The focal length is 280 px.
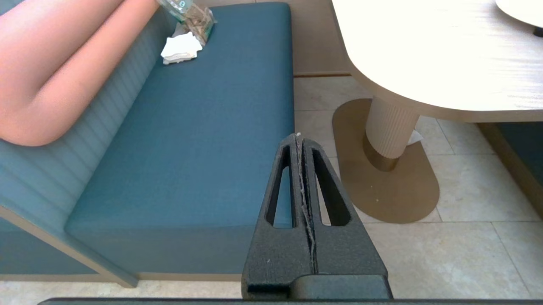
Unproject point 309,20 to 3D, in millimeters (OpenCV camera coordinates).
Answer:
(201, -688, 1408)

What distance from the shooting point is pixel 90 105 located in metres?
0.687

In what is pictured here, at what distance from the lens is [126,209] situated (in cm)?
60.3

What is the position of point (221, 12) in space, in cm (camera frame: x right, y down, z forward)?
(-22.2, -65.0, 125.8)

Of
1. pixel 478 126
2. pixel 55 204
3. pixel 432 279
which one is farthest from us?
pixel 478 126

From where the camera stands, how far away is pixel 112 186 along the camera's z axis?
25.50 inches

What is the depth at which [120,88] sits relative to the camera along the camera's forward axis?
32.24 inches

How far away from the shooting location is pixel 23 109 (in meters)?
0.482

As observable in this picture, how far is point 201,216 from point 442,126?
1.283m

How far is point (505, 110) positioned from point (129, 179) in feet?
2.335

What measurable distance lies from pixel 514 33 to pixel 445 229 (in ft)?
2.573

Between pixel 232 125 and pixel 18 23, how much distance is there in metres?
0.462

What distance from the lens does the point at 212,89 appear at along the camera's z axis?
0.874 metres

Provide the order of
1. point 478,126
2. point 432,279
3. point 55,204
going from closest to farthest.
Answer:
1. point 55,204
2. point 432,279
3. point 478,126

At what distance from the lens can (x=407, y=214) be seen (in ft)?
3.469

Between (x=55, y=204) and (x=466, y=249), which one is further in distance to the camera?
(x=466, y=249)

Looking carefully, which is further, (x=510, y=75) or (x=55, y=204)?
(x=55, y=204)

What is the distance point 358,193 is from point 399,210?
166 mm

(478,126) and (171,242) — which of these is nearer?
(171,242)

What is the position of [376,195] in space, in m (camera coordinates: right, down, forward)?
(0.432, 0.160, 1.121)

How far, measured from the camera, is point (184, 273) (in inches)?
33.60

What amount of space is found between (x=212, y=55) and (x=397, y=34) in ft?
2.317

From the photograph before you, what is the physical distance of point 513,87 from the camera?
0.366m
